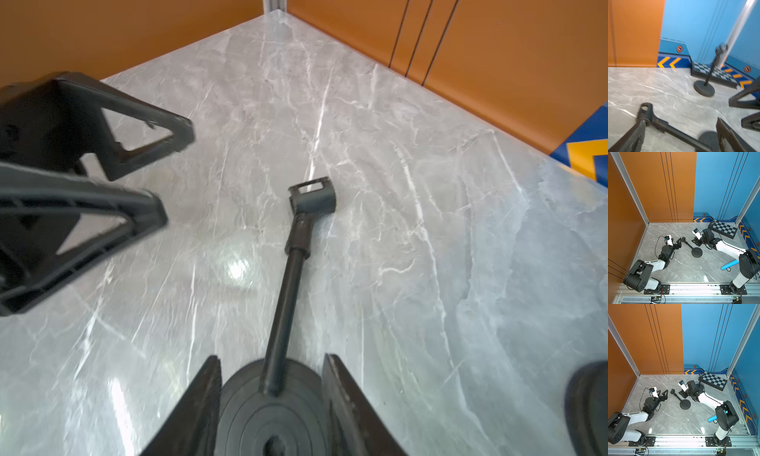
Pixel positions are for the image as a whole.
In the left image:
- Looking at the image, how far left or right of the fingertips is the clip at 314,194 (centimetres)?
- Right by 4.1 cm.
- how far left or right do the fingers have to go to be in line with the thin black pole at 286,300
Give it in centimetres.
- Right by 1.0 cm.
- how far till the fingertips are even with the clip at 314,194
Give it in centimetres.
- ~19.3 cm.
